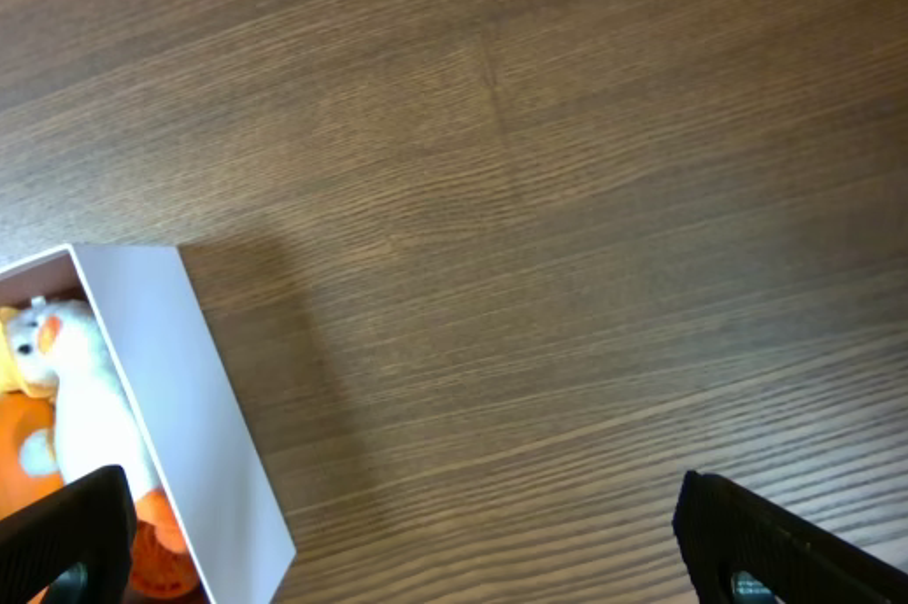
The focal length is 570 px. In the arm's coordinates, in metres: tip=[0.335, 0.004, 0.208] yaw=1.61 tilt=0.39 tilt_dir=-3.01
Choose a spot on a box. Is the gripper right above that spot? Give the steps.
Box: pixel (130, 277)
Spot straight below the gripper: (436, 333)
Gap right in the picture ≈ -0.143 m
Gap up in the picture ≈ 0.032 m
Picture right, in the arm's axes = (cos(yaw), sin(yaw)) = (cos(1.61), sin(1.61)) = (-0.039, 0.999)
Picture up, in the arm's axes = (-sin(yaw), cos(yaw)) = (-0.999, -0.039)
Move = gap right × picture right + gap up × picture up = -0.143 × (-0.039, 0.999) + 0.032 × (-0.999, -0.039) = (-0.026, -0.144) m
New position = tip + move = (0.335, 0.004) + (-0.026, -0.144) = (0.309, -0.140) m
Length of the move = √((-0.026)² + (-0.144)²) = 0.146 m
Lined up (within 0.02 m)? 0.146 ≥ 0.02, so no
